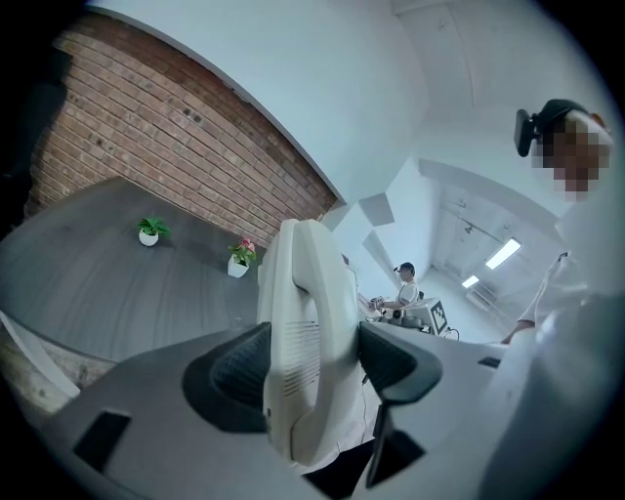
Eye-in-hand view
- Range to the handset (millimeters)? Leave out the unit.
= 72
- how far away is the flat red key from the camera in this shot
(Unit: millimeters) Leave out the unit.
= flat red key not found
